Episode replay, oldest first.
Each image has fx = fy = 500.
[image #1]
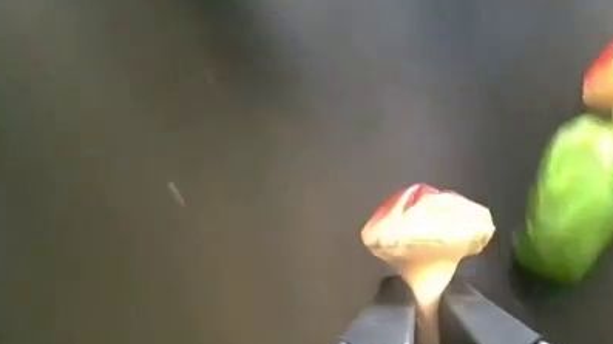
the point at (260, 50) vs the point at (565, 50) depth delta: 2.8 cm
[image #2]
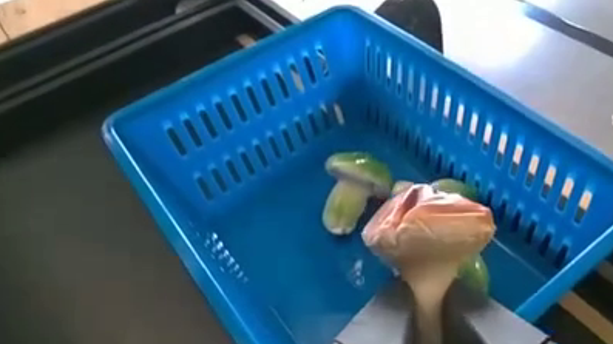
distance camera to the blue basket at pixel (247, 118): 22.6 cm
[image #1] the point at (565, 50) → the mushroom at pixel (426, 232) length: 9.5 cm
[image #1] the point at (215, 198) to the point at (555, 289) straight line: 9.9 cm
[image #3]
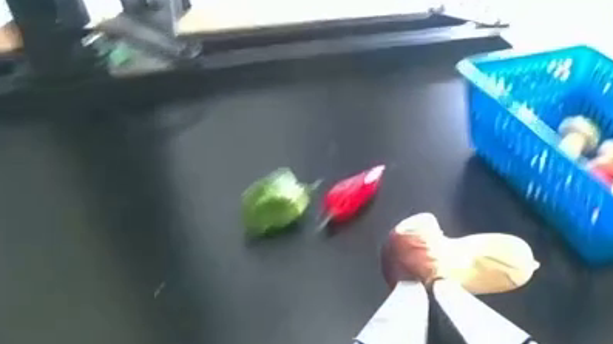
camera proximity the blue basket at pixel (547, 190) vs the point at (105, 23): The blue basket at pixel (547, 190)
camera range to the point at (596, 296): 23.7 cm
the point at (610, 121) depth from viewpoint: 33.3 cm
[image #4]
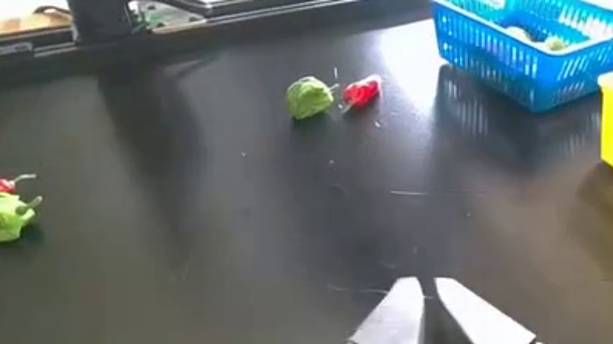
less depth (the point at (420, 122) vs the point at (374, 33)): The point at (420, 122)
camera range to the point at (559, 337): 21.9 cm
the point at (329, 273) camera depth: 27.0 cm
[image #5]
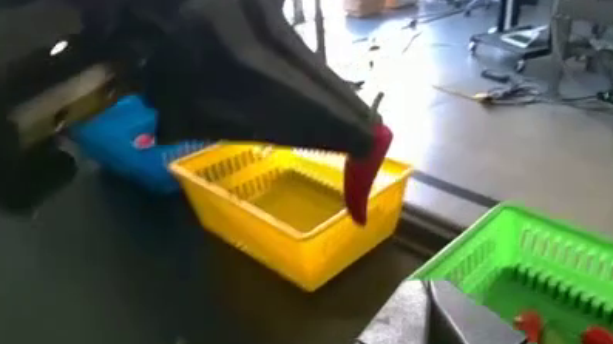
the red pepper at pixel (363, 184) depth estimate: 21.0 cm
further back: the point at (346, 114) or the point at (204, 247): The point at (204, 247)
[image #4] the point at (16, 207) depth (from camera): 31.5 cm
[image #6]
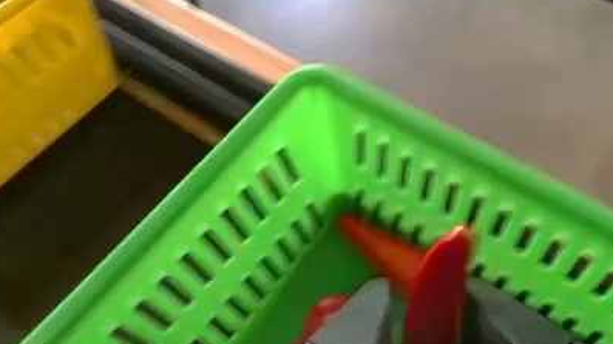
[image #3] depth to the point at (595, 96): 34.7 cm
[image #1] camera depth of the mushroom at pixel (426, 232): 10.0 cm
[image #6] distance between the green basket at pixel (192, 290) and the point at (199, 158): 7.5 cm
